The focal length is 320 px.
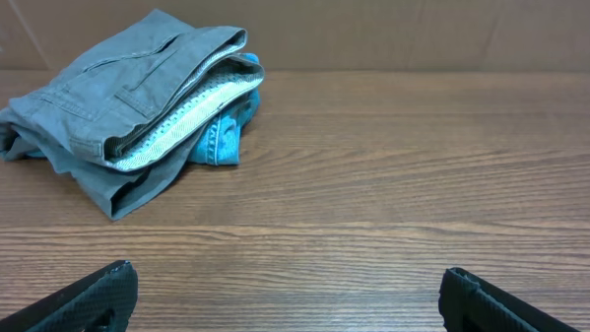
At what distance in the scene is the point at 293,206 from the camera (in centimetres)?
33.5

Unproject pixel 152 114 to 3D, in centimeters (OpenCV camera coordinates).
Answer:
(-14.6, -5.2, 32.5)

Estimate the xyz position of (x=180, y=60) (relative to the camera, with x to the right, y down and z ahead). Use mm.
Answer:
(-125, -115, 346)

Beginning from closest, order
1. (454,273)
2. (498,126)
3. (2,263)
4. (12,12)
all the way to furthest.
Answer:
(454,273) → (2,263) → (498,126) → (12,12)

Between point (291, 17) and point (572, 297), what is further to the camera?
point (291, 17)

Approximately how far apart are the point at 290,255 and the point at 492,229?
0.664 ft

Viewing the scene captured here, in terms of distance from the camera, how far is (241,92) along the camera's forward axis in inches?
14.81

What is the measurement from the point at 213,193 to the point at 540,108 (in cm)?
52.5

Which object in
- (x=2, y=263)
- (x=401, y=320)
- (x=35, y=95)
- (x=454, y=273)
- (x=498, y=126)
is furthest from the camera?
(x=498, y=126)

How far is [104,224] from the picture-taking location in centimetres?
31.0

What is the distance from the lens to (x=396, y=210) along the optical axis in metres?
0.333

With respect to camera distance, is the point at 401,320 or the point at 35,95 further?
the point at 35,95

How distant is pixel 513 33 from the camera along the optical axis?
0.585 m

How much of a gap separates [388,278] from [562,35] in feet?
2.052

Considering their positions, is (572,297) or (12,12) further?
(12,12)

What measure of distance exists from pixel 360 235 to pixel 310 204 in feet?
0.202

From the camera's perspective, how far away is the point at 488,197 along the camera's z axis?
1.148ft

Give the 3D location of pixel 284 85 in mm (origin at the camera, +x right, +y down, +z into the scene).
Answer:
(-19, -141, 560)

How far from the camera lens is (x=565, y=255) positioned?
0.962 ft

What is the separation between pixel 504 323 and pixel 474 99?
0.545 m

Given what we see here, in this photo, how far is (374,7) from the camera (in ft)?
1.782

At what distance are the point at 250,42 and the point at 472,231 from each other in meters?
0.463

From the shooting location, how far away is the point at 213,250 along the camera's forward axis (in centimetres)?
29.0
